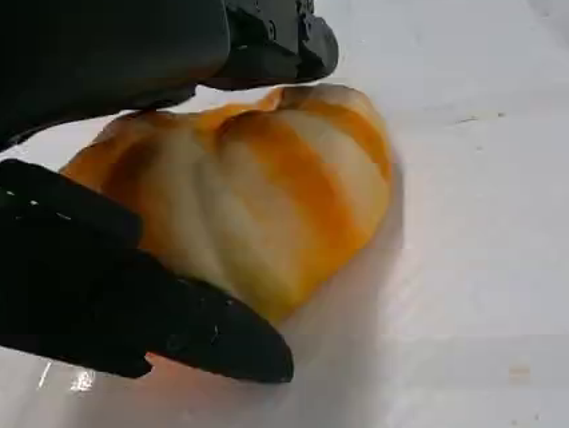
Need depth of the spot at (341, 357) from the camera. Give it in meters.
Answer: Roughly 0.134 metres.
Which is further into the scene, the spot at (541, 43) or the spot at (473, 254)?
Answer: The spot at (541, 43).
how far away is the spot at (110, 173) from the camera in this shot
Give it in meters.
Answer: Roughly 0.122 metres.
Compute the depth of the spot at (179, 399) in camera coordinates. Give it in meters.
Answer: Roughly 0.139 metres.
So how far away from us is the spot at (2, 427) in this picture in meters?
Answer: Roughly 0.148 metres.
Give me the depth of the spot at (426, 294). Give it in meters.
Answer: Roughly 0.140 metres.
